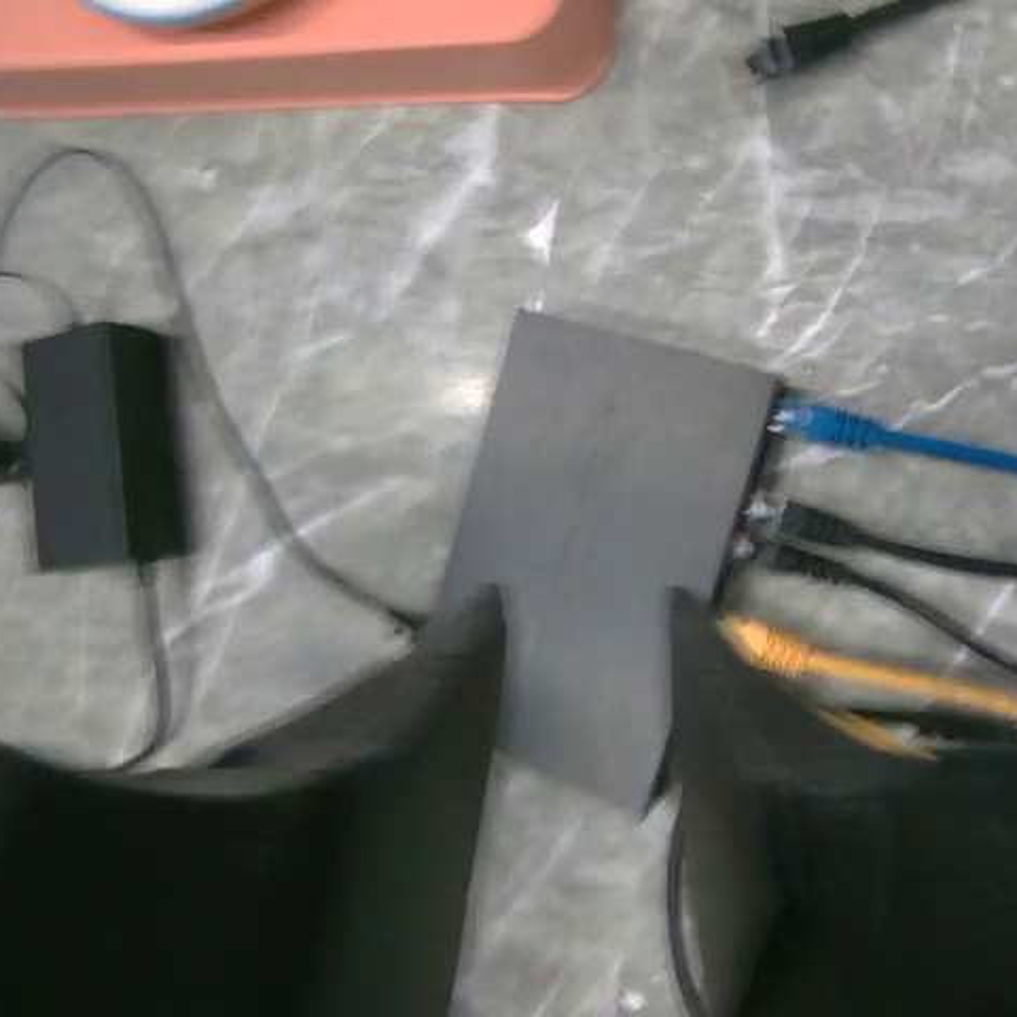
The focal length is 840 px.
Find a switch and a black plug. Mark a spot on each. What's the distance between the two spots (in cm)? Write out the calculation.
Switch: pixel (607, 532), depth: about 28.8 cm
Black plug: pixel (791, 532), depth: about 27.7 cm
Gap in the image plane: about 6.1 cm
Depth gap = 28.8 - 27.7 = 1.1 cm
Straight-line distance = sqrt(gap in the image plane^2 + depth gap^2) = sqrt(6.1^2 + 1.1^2) = 6.2 cm
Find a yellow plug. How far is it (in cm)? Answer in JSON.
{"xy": [768, 640], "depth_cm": 27.8}
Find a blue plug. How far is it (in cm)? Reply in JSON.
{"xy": [821, 424], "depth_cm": 27.4}
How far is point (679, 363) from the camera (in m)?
0.283
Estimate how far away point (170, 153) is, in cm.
39.0
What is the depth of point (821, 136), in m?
0.292
